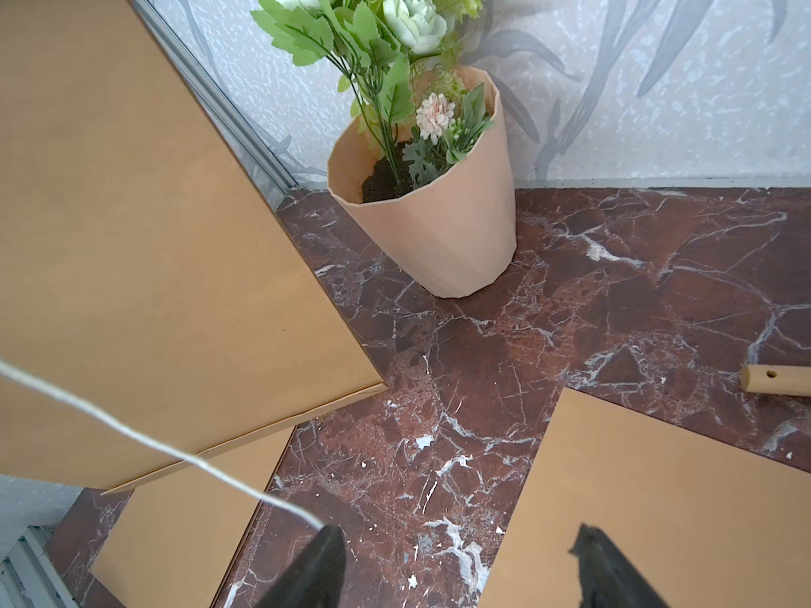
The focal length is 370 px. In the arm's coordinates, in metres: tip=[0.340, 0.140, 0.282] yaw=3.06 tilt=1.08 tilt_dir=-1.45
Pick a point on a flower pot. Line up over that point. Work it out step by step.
Flower pot: pixel (444, 229)
Spot straight below the gripper: (576, 577)
Offset right in the picture ≈ -0.069 m
Offset up in the picture ≈ 0.275 m
Picture right, in the arm's axes = (cos(yaw), sin(yaw)) = (cos(3.06), sin(3.06)) = (-0.997, 0.082)
Picture up, in the arm's axes = (-sin(yaw), cos(yaw)) = (-0.082, -0.997)
Move = offset right × picture right + offset up × picture up = -0.069 × (-0.997, 0.082) + 0.275 × (-0.082, -0.997) = (0.046, -0.280) m
New position = tip + move = (0.340, 0.140) + (0.046, -0.280) = (0.386, -0.140) m
Distance to move = √(0.046² + (-0.280)²) = 0.284 m
Lined up before the move (within 0.02 m)? 0.284 ≥ 0.02, so no
